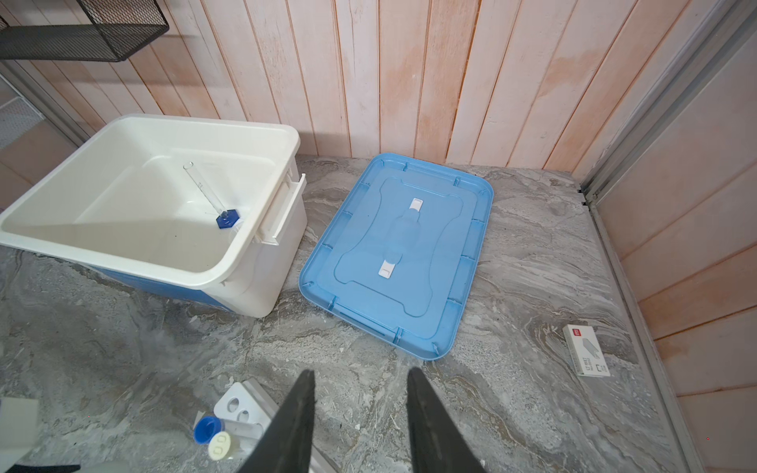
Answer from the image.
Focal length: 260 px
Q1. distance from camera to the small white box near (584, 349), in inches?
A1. 13.0 in

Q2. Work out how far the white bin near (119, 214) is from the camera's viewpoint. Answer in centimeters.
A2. 43.2 cm

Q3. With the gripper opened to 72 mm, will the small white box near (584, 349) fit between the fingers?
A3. yep

